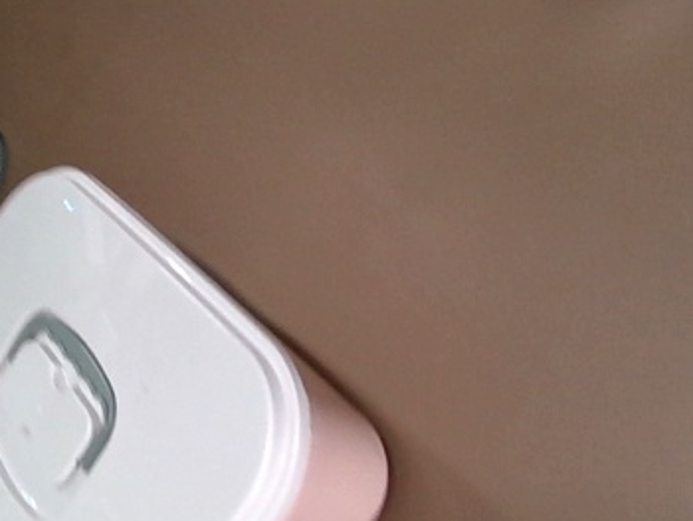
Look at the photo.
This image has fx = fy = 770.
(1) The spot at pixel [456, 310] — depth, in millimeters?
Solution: 488
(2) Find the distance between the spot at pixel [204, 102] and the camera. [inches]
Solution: 27.2
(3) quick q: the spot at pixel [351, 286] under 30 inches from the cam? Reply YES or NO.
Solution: YES
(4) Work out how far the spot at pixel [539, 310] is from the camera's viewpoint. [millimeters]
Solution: 461
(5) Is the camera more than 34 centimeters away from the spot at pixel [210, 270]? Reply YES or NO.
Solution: YES
